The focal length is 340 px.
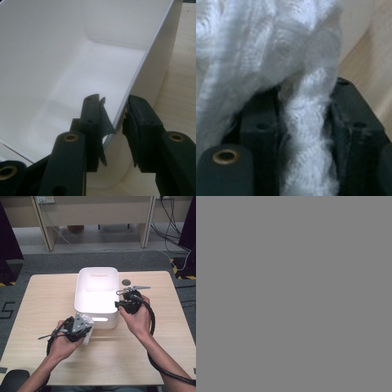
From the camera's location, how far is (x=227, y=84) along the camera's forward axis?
0.08 m

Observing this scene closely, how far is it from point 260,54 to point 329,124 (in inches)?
1.04

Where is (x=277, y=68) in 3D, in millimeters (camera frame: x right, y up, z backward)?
(-5, 8, -87)

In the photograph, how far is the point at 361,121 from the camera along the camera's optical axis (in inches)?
3.18

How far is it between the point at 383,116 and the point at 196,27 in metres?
0.14

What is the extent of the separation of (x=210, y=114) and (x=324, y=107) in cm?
3.0

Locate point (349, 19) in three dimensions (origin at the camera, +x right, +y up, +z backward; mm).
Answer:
(32, 46, -194)

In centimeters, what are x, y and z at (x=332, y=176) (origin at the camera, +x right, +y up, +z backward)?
(0.9, -1.9, -8.3)

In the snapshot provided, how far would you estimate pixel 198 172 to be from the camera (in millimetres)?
66

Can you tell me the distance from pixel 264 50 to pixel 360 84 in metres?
0.14

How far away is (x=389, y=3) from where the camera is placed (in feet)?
0.77

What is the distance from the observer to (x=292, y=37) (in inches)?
3.31

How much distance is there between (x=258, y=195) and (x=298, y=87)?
0.03m

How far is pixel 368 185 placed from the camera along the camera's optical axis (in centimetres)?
8.0

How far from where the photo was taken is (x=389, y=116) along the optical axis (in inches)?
7.67

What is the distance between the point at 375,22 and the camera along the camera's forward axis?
22.8 centimetres

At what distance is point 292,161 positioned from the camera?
0.08 m
